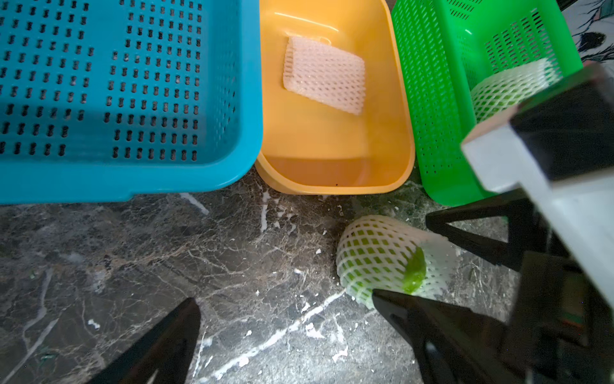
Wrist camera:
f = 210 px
The nearer to the camera, of the spot at column 153, row 175 and the spot at column 162, row 314, is the spot at column 153, row 175.
The nearer to the camera, of the spot at column 309, row 271 and the spot at column 152, row 337, is the spot at column 152, row 337.
The nearer to the camera, of the spot at column 488, row 123 and the spot at column 62, row 282, is the spot at column 488, row 123.
The spot at column 150, row 264 has a depth from the camera of 18cm.
The vector from the spot at column 309, row 271 to the spot at column 153, row 175 has a length of 17cm.
